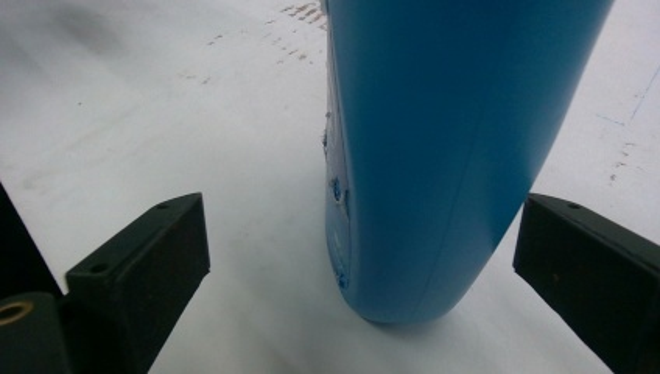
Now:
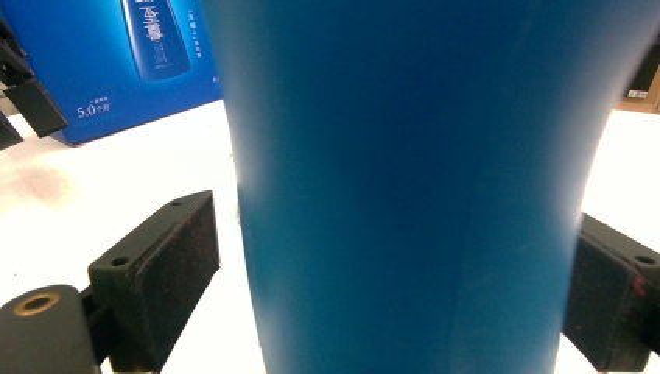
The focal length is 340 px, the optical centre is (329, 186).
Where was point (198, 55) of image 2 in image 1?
out of view
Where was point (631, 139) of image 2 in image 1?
out of view
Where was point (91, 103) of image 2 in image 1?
out of view
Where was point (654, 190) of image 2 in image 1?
out of view
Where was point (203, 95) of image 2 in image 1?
out of view
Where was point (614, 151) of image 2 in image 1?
out of view
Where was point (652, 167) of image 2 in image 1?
out of view
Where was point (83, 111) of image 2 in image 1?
out of view
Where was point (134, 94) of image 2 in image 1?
out of view
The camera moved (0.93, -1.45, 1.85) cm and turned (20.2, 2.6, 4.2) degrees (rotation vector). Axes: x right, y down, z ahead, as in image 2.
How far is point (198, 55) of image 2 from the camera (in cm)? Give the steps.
In image 1: out of view, so can't triangulate
Estimated depth ~ 43.7 cm
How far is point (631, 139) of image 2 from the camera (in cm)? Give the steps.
In image 1: out of view, so can't triangulate
Estimated depth ~ 29.2 cm
